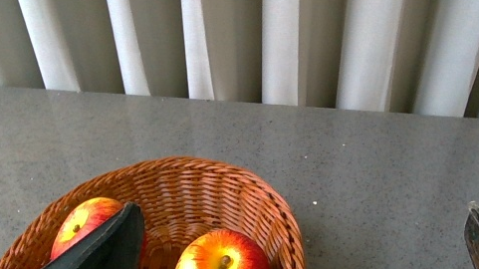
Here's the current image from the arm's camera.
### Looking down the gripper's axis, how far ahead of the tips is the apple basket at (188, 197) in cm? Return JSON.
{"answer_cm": 25.1}

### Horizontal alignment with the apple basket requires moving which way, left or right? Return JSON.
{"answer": "left"}

